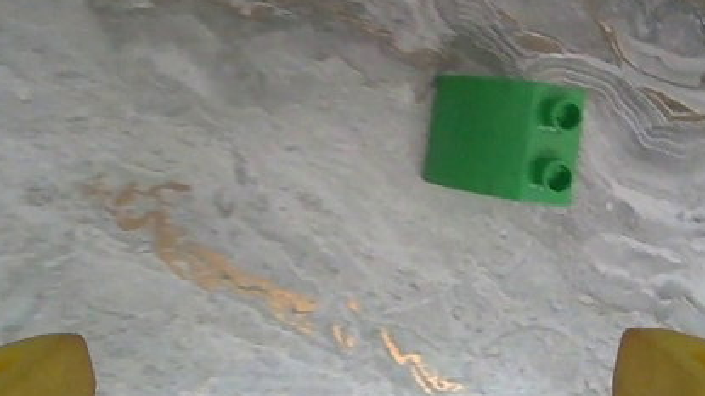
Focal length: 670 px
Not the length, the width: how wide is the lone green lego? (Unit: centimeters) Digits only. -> 4.2
